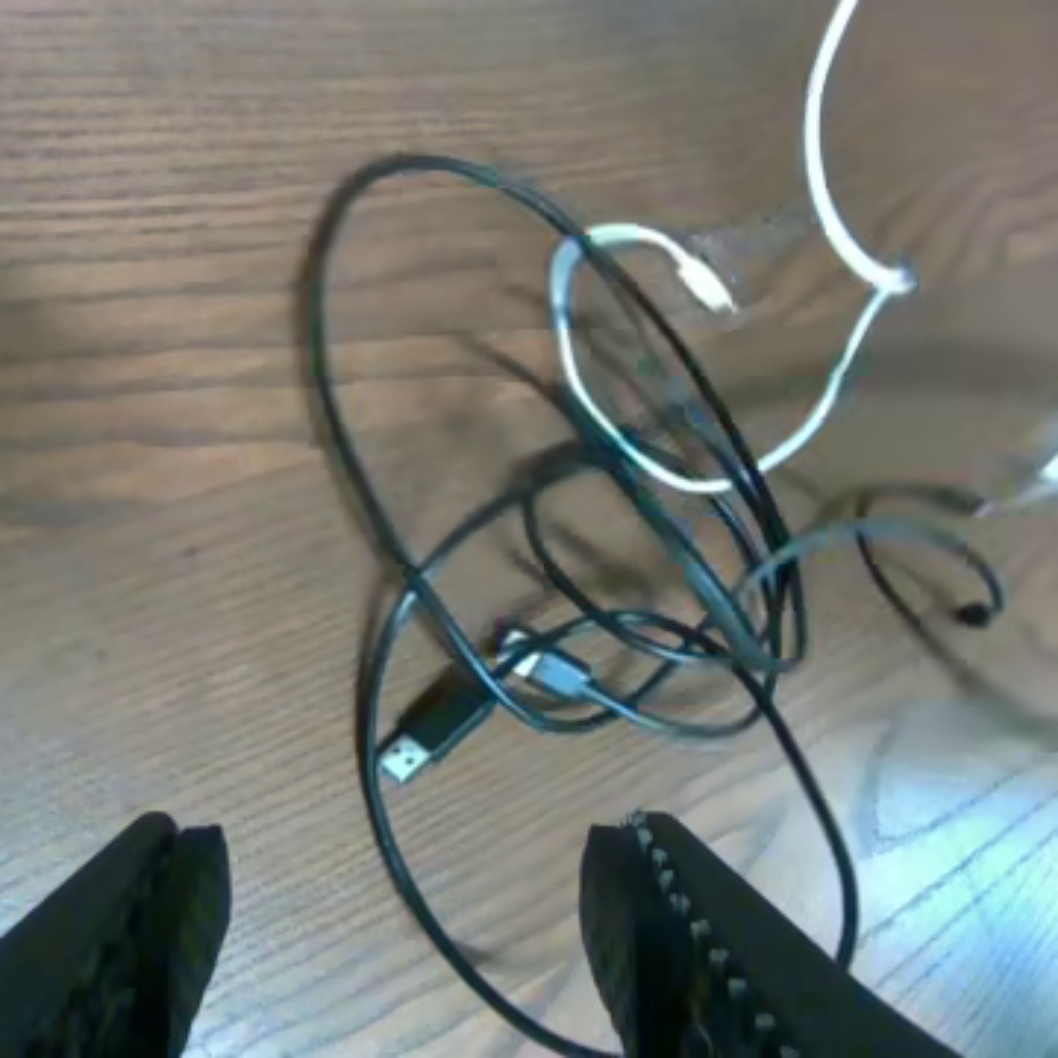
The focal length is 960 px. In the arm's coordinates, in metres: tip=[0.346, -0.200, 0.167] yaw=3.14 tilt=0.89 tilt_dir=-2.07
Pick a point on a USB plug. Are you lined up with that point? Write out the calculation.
USB plug: pixel (409, 756)
Spot straight below the gripper: (51, 832)
Gap right in the picture ≈ 0.103 m
Gap up in the picture ≈ 0.022 m
Picture right, in the arm's axes = (cos(yaw), sin(yaw)) = (cos(3.14), sin(3.14)) = (-1.000, 0.002)
Picture up, in the arm's axes = (-sin(yaw), cos(yaw)) = (-0.002, -1.000)
Move = gap right · picture right + gap up · picture up = 0.103 · (-1.000, 0.002) + 0.022 · (-0.002, -1.000) = (-0.103, -0.022) m
Goal = tip + move = (0.346, -0.200) + (-0.103, -0.022) = (0.243, -0.222) m
Distance to move = √((-0.103)² + (-0.022)²) = 0.105 m
Lined up (within 0.02 m)? 0.105 ≥ 0.02, so no
